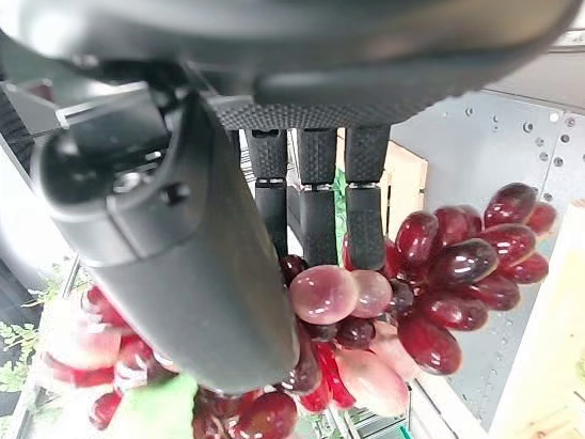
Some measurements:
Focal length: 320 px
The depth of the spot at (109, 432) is 4.6 in.
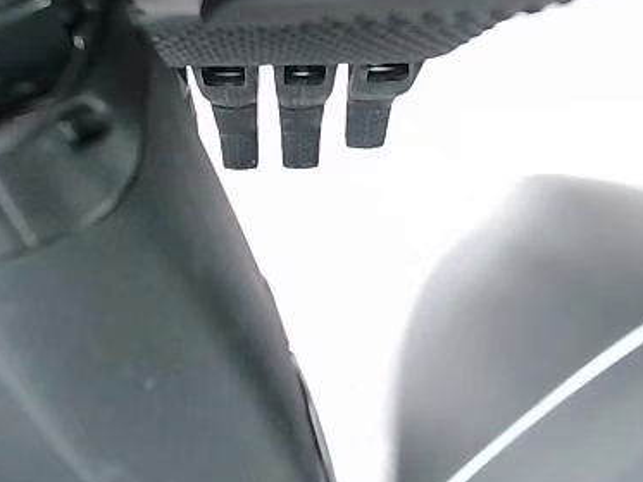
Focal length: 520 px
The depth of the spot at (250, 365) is 2.6 in.
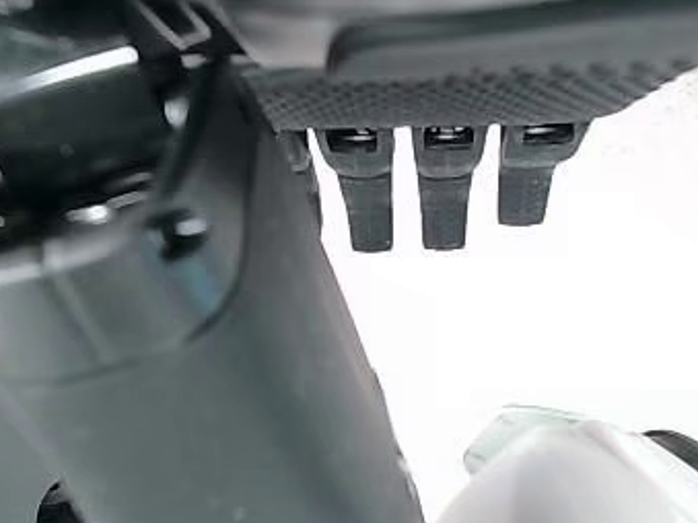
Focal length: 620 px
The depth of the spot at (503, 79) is 3.0 in.
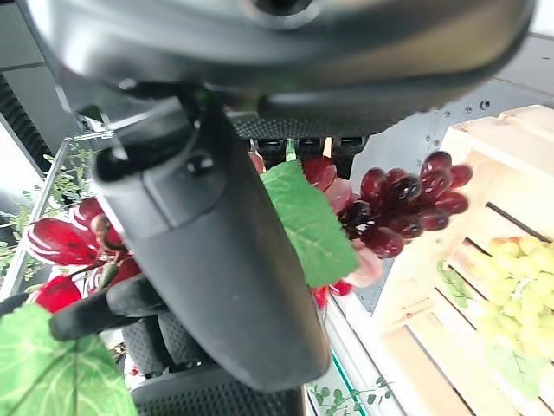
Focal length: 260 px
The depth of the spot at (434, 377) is 17.1 in.
